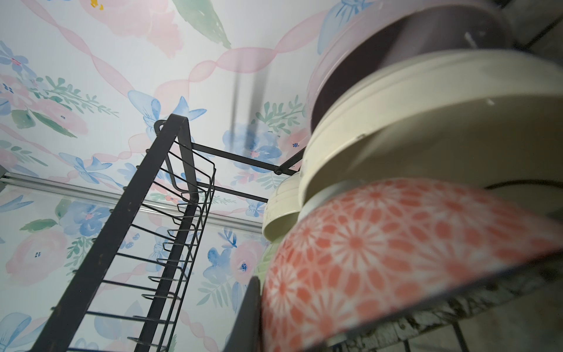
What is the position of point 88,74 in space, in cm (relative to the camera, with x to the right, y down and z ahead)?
(-32.1, -16.8, 35.0)

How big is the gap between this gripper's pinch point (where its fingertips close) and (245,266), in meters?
0.658

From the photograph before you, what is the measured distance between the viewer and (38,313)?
52.5 centimetres

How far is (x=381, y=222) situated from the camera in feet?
0.188

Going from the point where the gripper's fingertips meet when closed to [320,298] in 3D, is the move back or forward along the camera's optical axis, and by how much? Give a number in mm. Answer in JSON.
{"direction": "back", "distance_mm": 41}

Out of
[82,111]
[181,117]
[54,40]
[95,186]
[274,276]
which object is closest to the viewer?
[274,276]

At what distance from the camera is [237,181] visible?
1.799 ft

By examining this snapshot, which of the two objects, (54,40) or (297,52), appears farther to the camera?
(54,40)

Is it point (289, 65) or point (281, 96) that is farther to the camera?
point (281, 96)

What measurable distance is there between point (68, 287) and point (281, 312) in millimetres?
155

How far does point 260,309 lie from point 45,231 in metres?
0.899

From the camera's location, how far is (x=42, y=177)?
0.669m

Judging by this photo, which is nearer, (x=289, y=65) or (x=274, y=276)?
(x=274, y=276)

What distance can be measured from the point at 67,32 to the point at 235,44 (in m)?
0.260

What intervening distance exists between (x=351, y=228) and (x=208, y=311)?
0.703m

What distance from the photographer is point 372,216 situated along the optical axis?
6.0 cm

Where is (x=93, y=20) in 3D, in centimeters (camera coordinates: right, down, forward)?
(-24.8, -20.7, 27.9)

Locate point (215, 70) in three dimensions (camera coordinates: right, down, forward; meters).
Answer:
(-0.084, -0.156, 0.311)

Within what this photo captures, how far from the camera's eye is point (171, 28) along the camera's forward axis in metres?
0.274

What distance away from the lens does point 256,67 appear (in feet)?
0.980

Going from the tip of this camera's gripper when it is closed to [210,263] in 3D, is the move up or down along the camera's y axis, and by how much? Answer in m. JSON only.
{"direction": "down", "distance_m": 0.229}

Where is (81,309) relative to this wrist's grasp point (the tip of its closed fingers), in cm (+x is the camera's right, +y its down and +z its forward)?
(-12.8, 3.3, 3.8)

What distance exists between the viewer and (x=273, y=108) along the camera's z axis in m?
0.351

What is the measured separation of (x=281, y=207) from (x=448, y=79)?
0.149 metres

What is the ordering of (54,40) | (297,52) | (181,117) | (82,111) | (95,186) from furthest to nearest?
(95,186) > (82,111) > (54,40) > (297,52) > (181,117)

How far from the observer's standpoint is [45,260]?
0.584 meters

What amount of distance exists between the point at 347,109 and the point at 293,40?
21.9 cm
